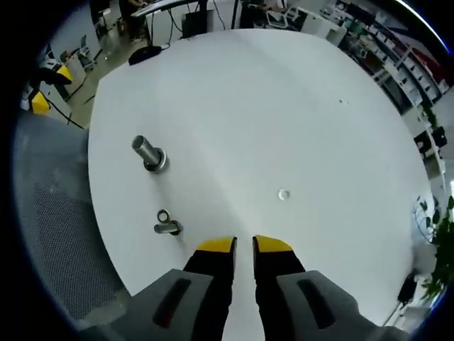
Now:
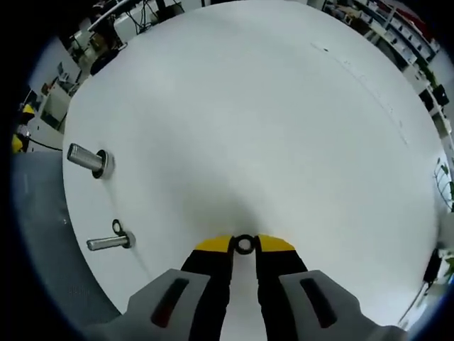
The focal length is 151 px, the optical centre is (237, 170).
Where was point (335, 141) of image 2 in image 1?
[336, 178]
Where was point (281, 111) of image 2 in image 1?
[305, 152]
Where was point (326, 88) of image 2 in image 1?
[337, 137]
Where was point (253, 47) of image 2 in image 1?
[290, 91]
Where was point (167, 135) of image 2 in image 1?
[224, 151]
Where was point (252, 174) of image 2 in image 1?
[283, 192]
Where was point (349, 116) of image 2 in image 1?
[349, 161]
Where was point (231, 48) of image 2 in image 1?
[273, 88]
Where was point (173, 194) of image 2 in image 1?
[226, 197]
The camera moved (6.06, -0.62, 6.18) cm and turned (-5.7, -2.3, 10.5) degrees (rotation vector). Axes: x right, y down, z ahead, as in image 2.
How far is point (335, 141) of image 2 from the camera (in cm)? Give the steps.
In image 1: (336, 178)
Lens distortion: too large to triangulate
Depth by eye ~ 14.7 cm
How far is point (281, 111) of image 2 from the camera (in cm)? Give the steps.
In image 1: (305, 152)
Lens distortion: too large to triangulate
Depth by eye ~ 15.5 cm
